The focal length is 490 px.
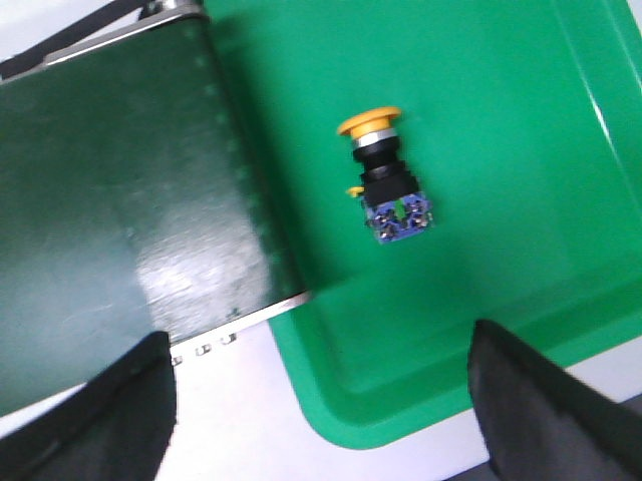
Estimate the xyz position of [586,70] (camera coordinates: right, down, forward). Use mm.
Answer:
(172, -101, 319)

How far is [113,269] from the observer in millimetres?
238

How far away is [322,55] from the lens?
0.317 m

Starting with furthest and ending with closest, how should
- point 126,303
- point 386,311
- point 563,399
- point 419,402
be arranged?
point 386,311
point 419,402
point 126,303
point 563,399

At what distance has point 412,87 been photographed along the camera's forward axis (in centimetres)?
31.6

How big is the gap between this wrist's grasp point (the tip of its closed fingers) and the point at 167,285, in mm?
143

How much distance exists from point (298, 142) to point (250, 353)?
13.4cm

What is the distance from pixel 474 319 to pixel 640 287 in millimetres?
101

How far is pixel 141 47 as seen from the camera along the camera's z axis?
24.5cm

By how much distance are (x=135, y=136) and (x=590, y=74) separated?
0.279 metres

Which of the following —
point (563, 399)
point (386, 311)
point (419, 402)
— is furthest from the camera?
point (386, 311)

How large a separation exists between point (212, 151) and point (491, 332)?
174 mm

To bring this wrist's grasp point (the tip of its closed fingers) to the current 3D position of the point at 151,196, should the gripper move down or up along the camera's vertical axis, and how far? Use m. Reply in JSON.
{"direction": "up", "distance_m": 0.047}

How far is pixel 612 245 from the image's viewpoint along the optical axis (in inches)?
12.33

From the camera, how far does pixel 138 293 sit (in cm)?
23.7

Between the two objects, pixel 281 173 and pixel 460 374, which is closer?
pixel 460 374

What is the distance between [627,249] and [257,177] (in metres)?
0.238

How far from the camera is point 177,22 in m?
0.247

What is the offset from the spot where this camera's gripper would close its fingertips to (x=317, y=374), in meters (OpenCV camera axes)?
(-0.003, 0.050, 0.163)

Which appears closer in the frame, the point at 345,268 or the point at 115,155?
the point at 115,155

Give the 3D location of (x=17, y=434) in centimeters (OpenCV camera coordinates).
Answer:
(-4.4, 3.0, 7.3)

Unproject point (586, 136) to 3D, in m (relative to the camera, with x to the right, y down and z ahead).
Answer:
(0.171, -0.059, 0.318)

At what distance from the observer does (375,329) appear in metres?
0.305

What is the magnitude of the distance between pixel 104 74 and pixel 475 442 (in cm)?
29.4

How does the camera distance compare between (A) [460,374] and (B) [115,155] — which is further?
(A) [460,374]

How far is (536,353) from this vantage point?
0.094 m

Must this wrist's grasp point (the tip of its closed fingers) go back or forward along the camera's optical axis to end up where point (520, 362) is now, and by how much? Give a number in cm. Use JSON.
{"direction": "back", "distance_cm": 2.5}
